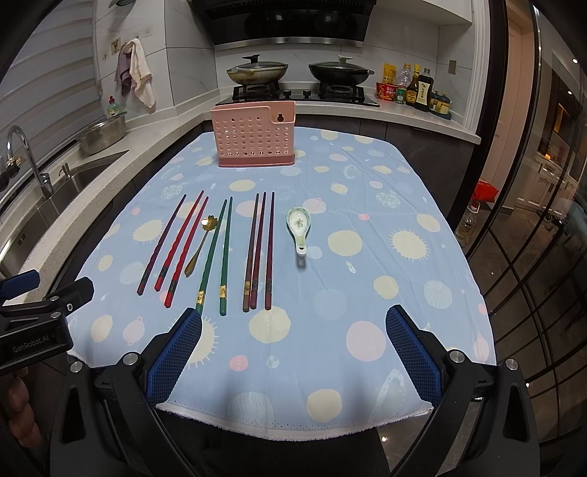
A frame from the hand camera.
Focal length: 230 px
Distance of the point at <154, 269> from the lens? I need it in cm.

roughly 29.0 cm

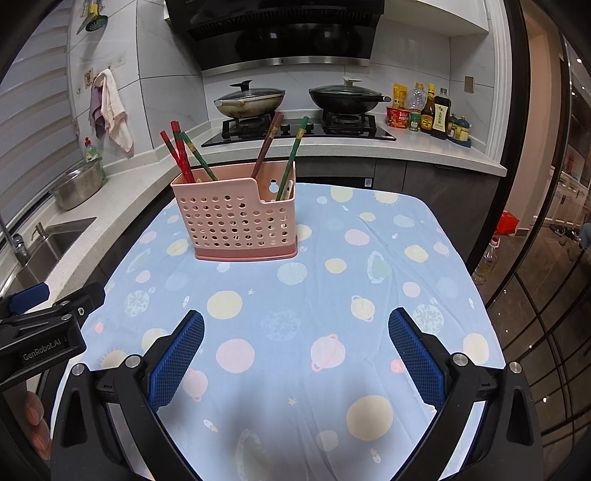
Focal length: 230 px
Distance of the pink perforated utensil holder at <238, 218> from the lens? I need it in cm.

roughly 32.5 cm

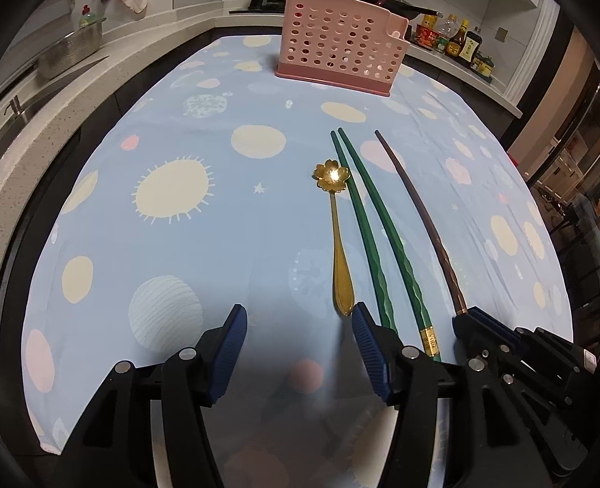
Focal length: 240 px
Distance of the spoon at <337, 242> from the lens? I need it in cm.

roughly 15.4 cm

